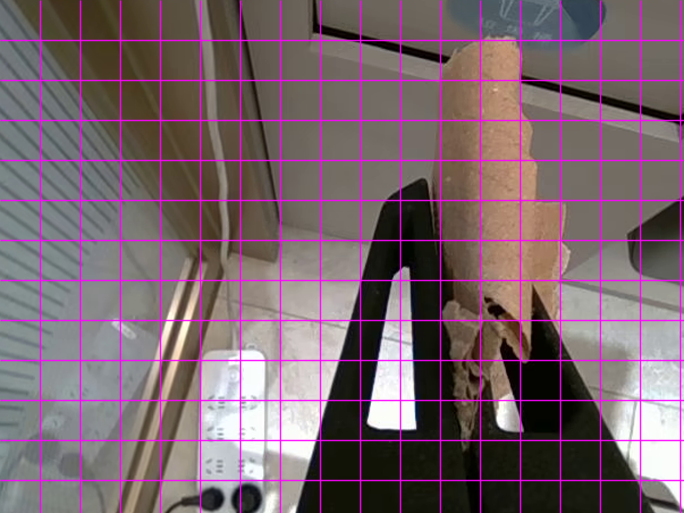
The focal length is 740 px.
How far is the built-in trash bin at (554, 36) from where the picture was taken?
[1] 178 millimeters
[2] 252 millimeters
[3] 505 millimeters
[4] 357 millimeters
[3]
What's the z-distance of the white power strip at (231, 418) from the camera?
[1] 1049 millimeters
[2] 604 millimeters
[1]
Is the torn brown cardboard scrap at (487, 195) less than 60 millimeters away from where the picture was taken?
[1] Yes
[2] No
[2]
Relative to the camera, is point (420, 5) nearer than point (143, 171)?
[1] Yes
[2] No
[1]
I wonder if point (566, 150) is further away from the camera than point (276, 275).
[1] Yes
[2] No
[2]
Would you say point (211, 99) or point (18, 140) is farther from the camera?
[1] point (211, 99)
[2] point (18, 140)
[1]
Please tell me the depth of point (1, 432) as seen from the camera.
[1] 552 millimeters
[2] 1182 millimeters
[1]
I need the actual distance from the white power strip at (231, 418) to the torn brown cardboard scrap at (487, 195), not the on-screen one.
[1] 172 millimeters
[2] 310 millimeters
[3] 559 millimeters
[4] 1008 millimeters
[4]
